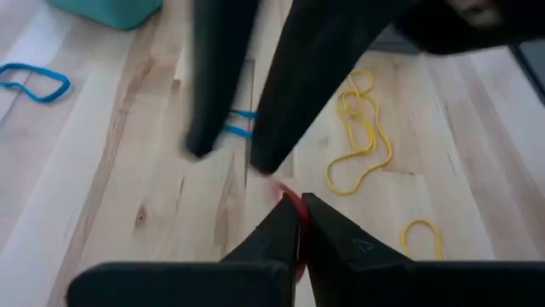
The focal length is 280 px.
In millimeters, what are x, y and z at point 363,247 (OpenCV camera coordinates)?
(20, 21, 64)

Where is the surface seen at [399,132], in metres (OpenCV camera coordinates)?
(0.134, -0.025, 0.296)

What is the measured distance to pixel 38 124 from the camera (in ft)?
0.838

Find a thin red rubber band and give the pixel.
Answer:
[302, 211]

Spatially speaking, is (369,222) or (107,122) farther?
(107,122)

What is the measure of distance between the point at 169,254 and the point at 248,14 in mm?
204

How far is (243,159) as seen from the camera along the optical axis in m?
0.261

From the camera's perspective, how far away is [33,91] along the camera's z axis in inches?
10.71

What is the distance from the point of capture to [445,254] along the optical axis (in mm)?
235

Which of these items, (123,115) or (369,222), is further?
(123,115)

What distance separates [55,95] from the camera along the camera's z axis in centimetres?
27.0

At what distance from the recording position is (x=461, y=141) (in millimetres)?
299

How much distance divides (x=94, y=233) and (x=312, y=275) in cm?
20.1

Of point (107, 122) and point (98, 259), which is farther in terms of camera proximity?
point (107, 122)

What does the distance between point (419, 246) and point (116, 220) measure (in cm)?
25.4

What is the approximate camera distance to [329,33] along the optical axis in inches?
2.44

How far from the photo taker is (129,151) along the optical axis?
25.2 cm

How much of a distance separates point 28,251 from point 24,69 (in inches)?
7.75
